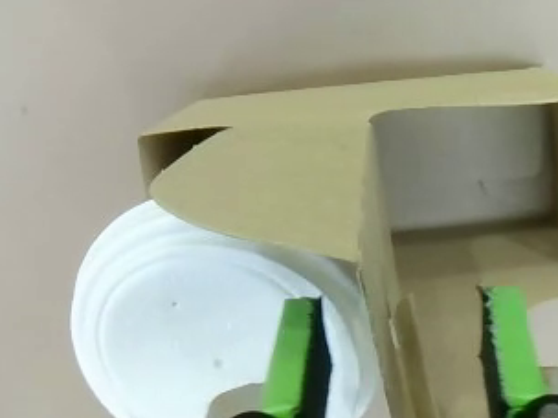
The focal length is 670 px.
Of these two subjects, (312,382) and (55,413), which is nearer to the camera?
(312,382)

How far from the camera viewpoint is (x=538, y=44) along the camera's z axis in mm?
305

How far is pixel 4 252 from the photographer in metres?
0.376

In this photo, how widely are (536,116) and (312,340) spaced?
229mm

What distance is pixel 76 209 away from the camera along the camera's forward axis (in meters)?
0.361

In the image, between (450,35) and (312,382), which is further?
(450,35)

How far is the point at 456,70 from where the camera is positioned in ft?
1.032

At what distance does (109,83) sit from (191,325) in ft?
0.612

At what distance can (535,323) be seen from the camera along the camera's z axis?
1.141 feet

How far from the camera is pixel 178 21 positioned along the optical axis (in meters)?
0.324

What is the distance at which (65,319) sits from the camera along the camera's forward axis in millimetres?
383

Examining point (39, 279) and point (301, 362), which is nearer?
point (301, 362)

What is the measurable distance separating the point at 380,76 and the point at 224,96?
79mm

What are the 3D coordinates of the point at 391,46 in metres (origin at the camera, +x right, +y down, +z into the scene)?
(0.054, -0.079, 0.315)

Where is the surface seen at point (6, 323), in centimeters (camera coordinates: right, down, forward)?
(-17.2, 7.2, 39.1)

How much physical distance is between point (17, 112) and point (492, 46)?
0.839 ft

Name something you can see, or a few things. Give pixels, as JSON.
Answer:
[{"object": "carrier", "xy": [487, 107]}]

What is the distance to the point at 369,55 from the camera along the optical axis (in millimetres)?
318
